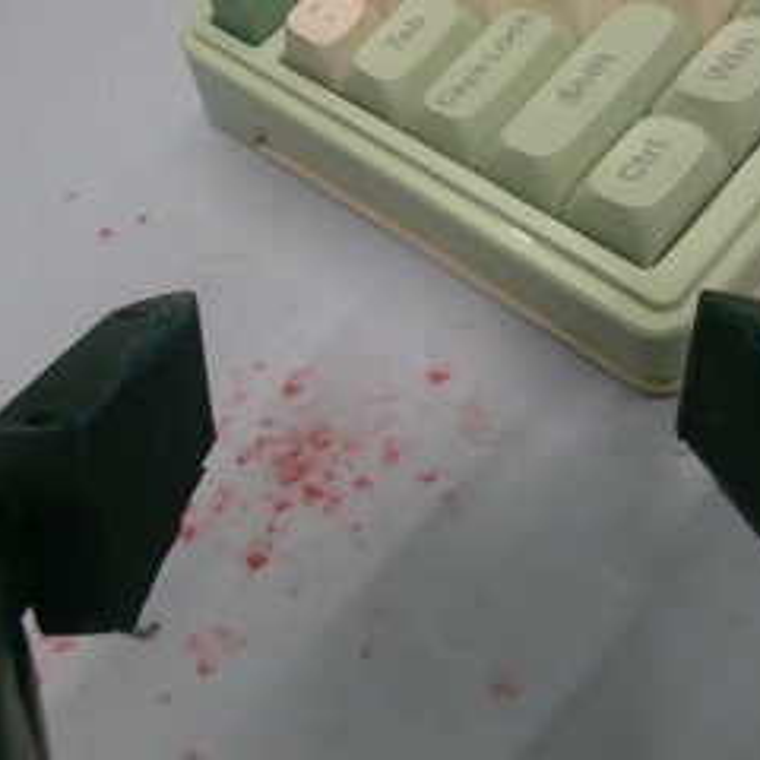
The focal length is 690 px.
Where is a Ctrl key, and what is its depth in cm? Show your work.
Position in the image: (650, 185)
Edge pixels: (602, 243), (698, 129)
Apparent size = sqrt((698 - 602)**2 + (243 - 129)**2) = 149 px
Real size ~ 2.3 cm
Distance from the camera = focal length * real size / apparent size = 690 * 2.3 / 149 = 10.7 cm
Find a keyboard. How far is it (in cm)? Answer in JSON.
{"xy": [609, 150], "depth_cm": 11.7}
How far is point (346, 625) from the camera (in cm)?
12.3
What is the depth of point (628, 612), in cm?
10.9
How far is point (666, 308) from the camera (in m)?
0.11
